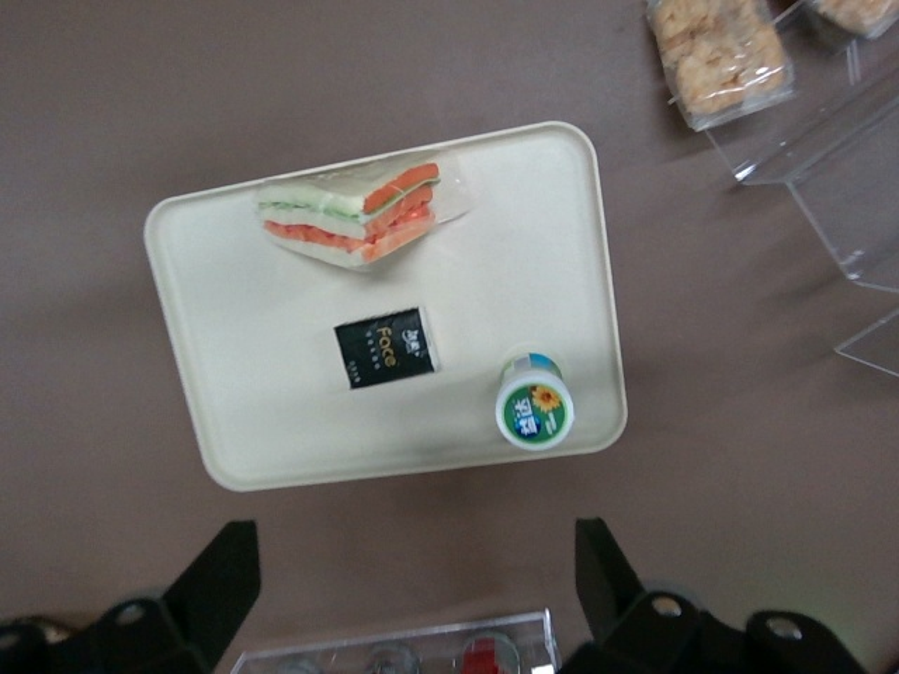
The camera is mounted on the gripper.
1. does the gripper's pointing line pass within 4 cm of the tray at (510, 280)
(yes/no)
No.
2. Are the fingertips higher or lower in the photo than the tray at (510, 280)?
In the photo, the fingertips appear lower than the tray at (510, 280).
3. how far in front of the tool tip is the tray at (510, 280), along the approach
That'd be 11.6 in.
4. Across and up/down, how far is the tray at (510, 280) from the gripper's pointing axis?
Move the gripper 2.1 in right and 2.5 in up.
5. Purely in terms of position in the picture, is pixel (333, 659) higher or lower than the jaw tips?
Pixel (333, 659) is lower in the picture.
